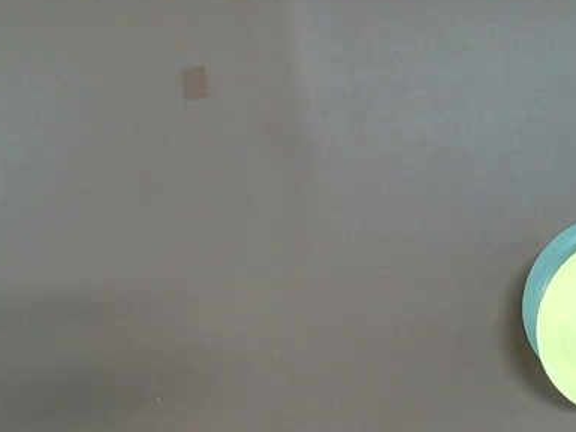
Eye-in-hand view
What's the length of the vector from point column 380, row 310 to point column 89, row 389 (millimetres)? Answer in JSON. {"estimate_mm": 308}
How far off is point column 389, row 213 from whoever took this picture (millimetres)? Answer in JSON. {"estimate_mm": 581}
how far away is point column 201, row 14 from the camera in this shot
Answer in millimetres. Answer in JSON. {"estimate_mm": 558}
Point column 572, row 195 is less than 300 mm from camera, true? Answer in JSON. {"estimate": false}
